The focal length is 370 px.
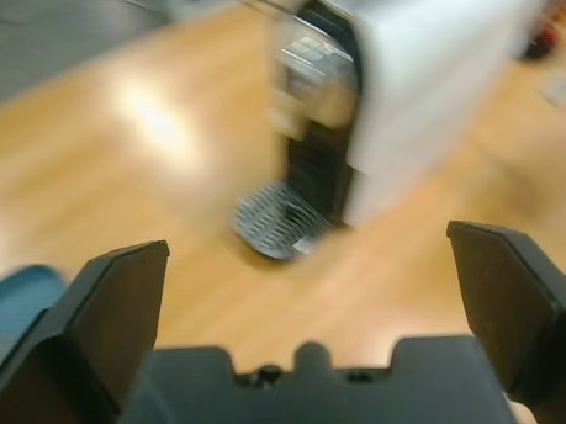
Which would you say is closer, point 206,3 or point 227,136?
point 227,136

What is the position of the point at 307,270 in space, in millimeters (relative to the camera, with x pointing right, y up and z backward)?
(24, -58, -358)

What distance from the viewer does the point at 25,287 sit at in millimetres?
344

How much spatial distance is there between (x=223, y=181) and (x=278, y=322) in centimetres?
17.4

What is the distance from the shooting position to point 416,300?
340 millimetres

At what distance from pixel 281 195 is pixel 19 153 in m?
0.31

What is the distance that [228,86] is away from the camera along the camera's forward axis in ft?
1.68

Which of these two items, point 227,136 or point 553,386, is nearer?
point 553,386

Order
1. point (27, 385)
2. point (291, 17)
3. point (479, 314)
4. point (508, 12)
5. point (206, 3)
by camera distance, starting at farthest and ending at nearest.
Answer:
1. point (206, 3)
2. point (508, 12)
3. point (291, 17)
4. point (479, 314)
5. point (27, 385)

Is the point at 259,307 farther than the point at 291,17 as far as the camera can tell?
Yes

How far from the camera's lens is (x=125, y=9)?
2063mm

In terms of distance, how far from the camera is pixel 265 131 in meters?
0.47

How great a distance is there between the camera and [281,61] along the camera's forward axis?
253 mm

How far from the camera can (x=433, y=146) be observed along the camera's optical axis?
14.96 inches

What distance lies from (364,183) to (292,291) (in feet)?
0.39

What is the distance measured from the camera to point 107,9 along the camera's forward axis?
81.30 inches

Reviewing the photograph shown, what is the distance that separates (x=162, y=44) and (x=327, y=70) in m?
0.40

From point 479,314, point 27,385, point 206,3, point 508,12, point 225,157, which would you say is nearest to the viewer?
point 27,385

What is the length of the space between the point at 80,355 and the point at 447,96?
0.32m

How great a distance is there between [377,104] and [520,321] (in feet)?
0.63

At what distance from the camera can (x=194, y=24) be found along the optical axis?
0.59m

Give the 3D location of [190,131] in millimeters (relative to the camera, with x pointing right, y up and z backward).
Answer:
(-110, 95, -465)

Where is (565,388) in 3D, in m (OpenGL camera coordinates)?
(0.058, -0.036, -0.068)
